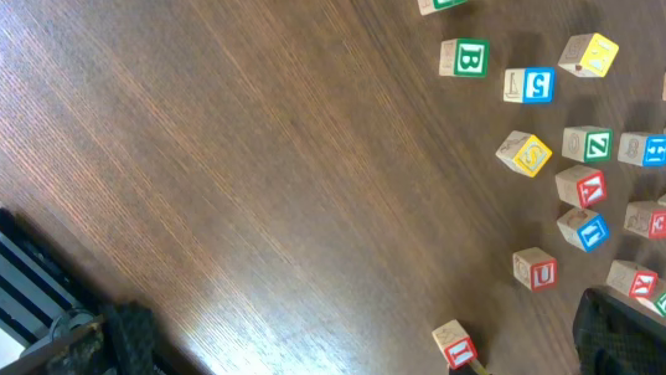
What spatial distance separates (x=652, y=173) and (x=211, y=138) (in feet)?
1.53

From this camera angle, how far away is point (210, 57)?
32.7cm

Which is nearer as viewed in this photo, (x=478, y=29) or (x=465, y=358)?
(x=478, y=29)

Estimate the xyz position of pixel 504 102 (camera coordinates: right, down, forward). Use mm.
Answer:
(164, -82, 376)

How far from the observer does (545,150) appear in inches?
14.28

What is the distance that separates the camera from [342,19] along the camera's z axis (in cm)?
33.5

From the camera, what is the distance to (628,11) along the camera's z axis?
1.223ft

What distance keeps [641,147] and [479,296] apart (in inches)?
8.76

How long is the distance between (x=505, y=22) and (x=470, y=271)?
0.25 metres

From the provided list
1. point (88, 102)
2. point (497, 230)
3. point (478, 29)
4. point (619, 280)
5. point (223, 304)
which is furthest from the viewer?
point (619, 280)

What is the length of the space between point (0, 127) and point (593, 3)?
52.0 centimetres

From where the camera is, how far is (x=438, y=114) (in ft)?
1.21

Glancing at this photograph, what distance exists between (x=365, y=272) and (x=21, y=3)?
1.155ft

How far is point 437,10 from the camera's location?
32.7cm

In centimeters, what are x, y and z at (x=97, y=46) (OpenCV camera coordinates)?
(-18.0, -10.8, 31.3)

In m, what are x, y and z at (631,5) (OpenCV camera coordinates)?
(0.291, -0.177, 0.372)

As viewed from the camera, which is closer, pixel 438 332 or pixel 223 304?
pixel 223 304

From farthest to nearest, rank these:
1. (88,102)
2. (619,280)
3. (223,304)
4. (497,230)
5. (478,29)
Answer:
(619,280) → (497,230) → (223,304) → (478,29) → (88,102)

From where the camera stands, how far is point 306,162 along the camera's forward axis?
36.1cm

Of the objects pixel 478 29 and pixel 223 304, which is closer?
pixel 478 29

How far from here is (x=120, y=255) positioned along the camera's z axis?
0.36 m

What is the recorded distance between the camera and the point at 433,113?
1.208ft
